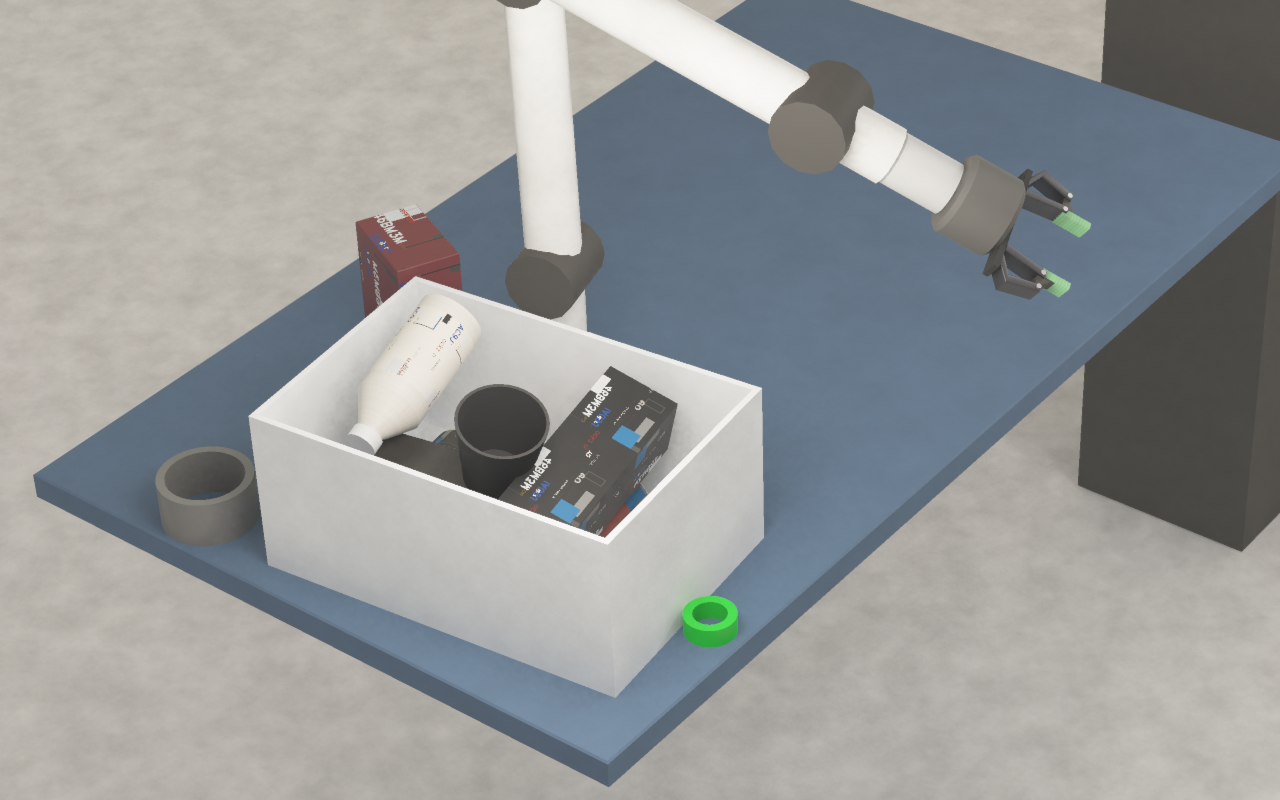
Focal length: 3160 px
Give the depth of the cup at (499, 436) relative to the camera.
9.3 ft from the camera.
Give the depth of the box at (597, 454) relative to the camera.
9.2 ft from the camera.
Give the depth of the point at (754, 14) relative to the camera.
12.3 ft from the camera.
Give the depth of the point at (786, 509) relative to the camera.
9.7 ft from the camera.
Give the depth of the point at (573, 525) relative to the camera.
9.0 ft from the camera.
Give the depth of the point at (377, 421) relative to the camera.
9.3 ft from the camera.
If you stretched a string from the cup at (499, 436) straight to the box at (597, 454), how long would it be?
Somewhere around 0.3 ft.
